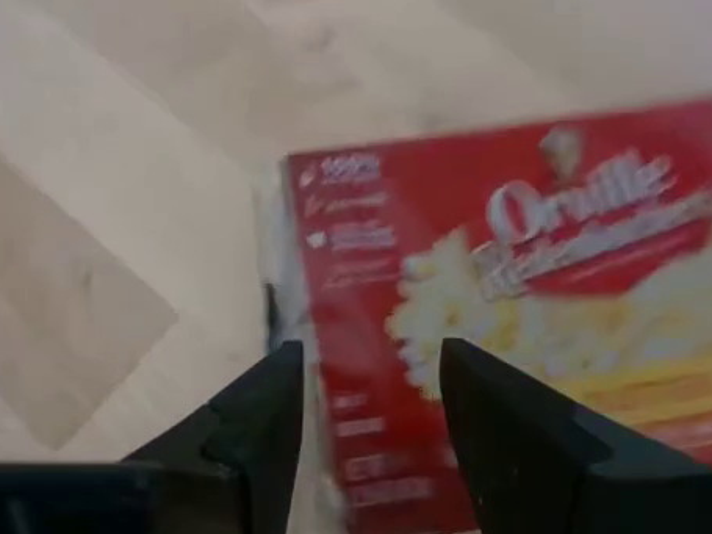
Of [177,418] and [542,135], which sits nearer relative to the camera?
[177,418]

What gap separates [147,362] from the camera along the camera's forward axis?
0.438 ft

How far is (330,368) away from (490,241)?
0.179 ft

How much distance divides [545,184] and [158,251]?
112 mm

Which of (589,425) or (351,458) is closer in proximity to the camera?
(589,425)

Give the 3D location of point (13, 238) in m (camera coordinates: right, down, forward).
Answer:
(-0.101, -0.008, 0.141)

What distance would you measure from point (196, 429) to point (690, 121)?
0.166m

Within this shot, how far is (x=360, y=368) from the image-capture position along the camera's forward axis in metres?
0.125

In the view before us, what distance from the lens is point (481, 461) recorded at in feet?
0.282

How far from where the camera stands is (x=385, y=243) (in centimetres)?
13.7

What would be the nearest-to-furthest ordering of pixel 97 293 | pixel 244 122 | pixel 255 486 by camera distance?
pixel 255 486
pixel 97 293
pixel 244 122

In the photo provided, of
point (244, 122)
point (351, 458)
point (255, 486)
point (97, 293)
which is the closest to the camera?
point (255, 486)

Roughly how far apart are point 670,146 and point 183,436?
0.156 meters

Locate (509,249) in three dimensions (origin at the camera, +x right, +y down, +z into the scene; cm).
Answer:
(4.1, -0.5, 13.8)

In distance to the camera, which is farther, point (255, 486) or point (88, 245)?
point (88, 245)

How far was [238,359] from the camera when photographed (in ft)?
0.447

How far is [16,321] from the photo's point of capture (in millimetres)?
134

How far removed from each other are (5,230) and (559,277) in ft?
0.516

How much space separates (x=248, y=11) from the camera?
174 millimetres

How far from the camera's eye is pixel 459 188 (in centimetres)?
14.4

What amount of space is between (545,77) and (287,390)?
147mm

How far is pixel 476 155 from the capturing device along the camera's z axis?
0.148 metres

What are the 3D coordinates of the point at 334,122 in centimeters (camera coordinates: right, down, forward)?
(-0.7, -4.6, 16.3)
